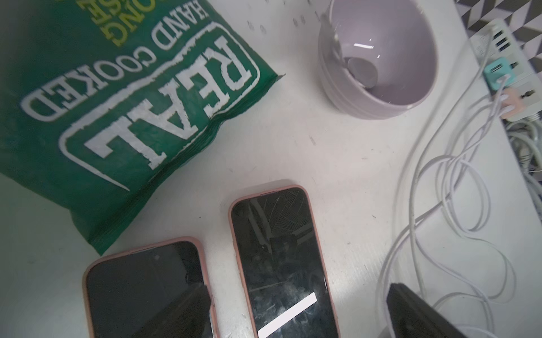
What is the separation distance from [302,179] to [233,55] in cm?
11.8

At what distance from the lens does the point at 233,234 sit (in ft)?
0.527

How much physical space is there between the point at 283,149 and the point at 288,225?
70mm

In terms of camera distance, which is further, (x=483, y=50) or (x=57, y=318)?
(x=483, y=50)

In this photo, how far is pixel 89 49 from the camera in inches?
4.16

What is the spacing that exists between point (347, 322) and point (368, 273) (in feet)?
0.163

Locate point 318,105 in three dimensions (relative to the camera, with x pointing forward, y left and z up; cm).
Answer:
(20.8, -4.3, 7.1)

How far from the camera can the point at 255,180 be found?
178 millimetres

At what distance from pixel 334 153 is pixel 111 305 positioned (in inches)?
8.71

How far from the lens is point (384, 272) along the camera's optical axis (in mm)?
209

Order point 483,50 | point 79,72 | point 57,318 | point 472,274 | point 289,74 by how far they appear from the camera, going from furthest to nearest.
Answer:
point 483,50 > point 472,274 > point 289,74 > point 57,318 > point 79,72

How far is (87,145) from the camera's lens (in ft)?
0.341

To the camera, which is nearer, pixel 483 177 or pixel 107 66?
pixel 107 66

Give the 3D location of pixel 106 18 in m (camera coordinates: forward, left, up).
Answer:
(0.112, 0.102, 0.086)

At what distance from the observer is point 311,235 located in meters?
0.179

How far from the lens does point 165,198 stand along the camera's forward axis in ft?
0.508

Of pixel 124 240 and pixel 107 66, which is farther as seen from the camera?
pixel 124 240

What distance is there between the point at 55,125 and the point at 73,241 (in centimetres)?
8.5

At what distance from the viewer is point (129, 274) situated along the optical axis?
13.9 centimetres

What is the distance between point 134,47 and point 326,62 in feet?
0.458

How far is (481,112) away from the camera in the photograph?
11.71 inches

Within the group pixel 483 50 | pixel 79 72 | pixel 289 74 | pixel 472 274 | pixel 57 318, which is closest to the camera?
pixel 79 72

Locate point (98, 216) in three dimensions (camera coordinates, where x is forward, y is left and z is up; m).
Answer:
(0.116, 0.111, -0.024)
